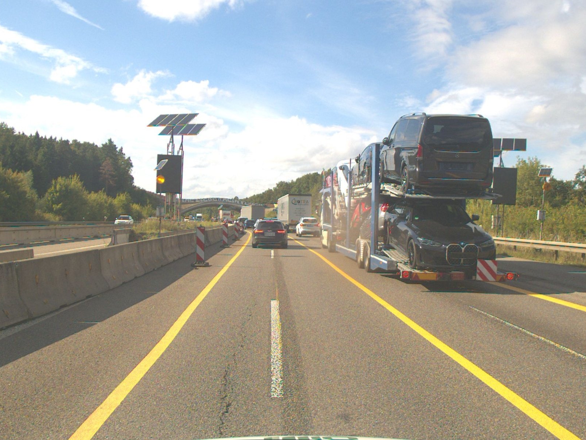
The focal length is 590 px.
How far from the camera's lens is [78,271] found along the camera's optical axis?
421 inches

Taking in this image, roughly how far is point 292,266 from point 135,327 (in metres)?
11.0

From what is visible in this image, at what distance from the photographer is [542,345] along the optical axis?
7.45 metres

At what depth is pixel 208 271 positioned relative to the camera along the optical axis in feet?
54.9

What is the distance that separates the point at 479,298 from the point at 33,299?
27.1 ft

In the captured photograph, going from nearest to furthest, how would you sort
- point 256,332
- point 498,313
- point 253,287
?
point 256,332
point 498,313
point 253,287

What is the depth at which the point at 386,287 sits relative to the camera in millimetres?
13499

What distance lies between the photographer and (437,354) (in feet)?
22.3

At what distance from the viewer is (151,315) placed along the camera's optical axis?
30.6 feet

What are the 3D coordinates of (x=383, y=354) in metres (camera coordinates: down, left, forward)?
(1.46, -1.03, 6.79)

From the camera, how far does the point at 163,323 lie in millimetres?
8440

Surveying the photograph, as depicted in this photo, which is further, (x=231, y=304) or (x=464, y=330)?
(x=231, y=304)

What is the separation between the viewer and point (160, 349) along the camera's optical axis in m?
6.82

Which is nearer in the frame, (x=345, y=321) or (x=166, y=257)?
(x=345, y=321)

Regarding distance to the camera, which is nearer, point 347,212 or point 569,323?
point 569,323

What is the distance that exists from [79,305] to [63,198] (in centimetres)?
7416

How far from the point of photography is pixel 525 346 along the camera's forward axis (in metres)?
7.30

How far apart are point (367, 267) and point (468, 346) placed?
1010 centimetres

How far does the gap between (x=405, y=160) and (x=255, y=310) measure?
26.1 feet

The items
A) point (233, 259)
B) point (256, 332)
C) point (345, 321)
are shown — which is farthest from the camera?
point (233, 259)

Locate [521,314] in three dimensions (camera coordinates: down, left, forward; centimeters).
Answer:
(149, -376, 985)

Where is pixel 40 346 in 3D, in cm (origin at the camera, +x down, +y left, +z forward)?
(143, 299, 695)

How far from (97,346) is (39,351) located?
0.64 m
